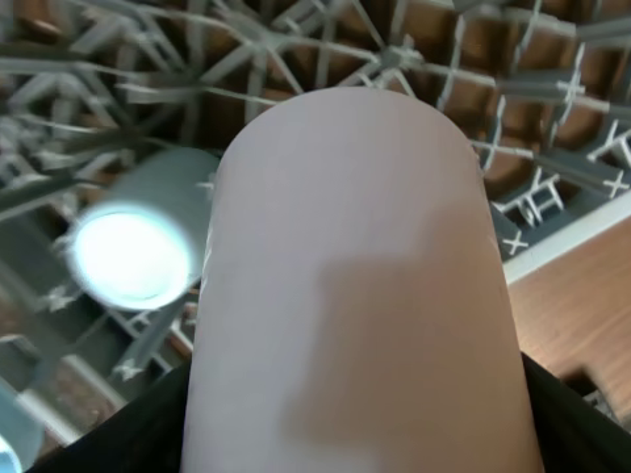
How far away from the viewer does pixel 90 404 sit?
271 millimetres

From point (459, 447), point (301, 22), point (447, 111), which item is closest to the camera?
point (459, 447)

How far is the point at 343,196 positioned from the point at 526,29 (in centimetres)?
23.0

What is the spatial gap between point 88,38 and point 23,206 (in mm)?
105

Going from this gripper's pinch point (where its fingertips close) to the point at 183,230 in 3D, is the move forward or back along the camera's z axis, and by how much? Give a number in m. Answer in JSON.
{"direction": "forward", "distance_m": 0.102}

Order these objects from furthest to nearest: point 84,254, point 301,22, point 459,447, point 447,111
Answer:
point 447,111
point 301,22
point 84,254
point 459,447

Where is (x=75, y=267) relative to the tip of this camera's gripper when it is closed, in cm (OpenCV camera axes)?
(-11.7, -2.0, 11.0)

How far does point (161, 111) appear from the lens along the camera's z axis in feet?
0.888

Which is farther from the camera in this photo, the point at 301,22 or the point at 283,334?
the point at 301,22

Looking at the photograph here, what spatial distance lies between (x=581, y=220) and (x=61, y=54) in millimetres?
334

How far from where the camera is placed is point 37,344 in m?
0.262

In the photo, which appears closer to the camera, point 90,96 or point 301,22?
point 301,22

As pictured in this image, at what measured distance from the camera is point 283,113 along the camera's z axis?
0.305ft

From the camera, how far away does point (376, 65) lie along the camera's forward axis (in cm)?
24.7

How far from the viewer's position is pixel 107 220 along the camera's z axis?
19.4 centimetres

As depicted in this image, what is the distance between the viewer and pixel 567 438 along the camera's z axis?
2.45 inches

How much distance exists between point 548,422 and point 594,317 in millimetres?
310

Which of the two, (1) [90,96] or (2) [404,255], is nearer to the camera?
(2) [404,255]

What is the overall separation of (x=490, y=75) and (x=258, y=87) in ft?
0.468

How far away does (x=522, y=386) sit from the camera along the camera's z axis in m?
0.074

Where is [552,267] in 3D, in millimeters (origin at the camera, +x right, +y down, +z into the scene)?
(176, 23, 304)

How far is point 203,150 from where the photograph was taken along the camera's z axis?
10.70 inches

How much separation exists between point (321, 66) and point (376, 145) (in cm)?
18.9

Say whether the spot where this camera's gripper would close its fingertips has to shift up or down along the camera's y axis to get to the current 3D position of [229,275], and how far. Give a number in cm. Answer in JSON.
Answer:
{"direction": "up", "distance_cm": 2.7}

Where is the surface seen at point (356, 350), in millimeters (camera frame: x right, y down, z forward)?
(7, 18, 68)

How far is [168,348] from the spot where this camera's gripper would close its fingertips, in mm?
279

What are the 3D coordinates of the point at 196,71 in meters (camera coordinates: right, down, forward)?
(-0.070, -0.098, 0.258)
